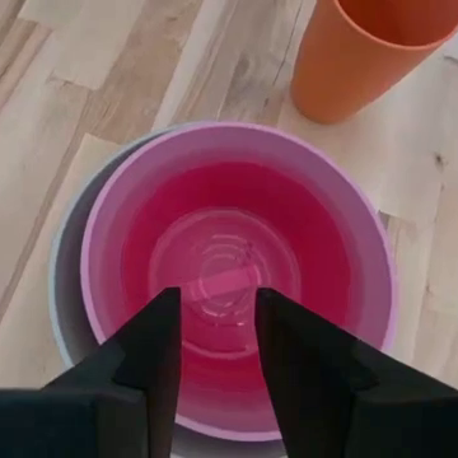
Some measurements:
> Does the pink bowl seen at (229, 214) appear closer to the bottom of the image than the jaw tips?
nope
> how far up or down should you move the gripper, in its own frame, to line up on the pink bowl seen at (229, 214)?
down 2.5 cm
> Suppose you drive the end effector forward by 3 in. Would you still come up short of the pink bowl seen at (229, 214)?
yep
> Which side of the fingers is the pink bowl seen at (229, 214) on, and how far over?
right 2.1 cm
